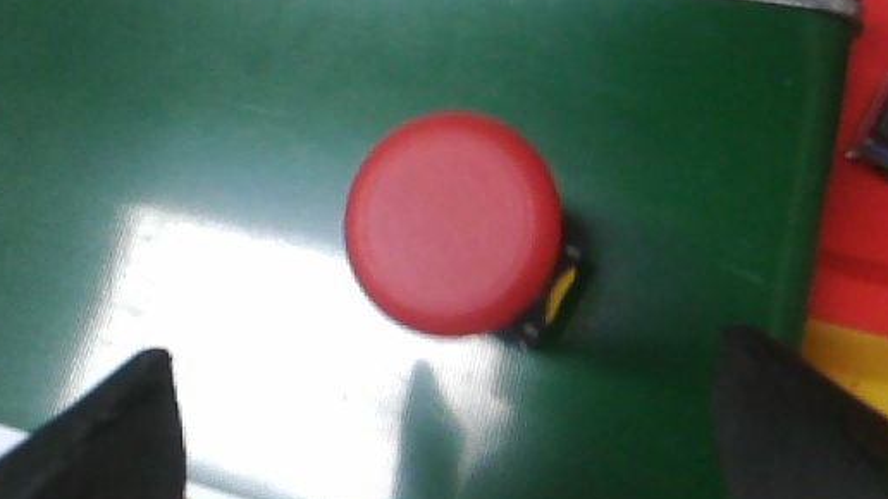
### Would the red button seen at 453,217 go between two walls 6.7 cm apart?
Yep.

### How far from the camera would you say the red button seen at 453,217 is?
132 mm.

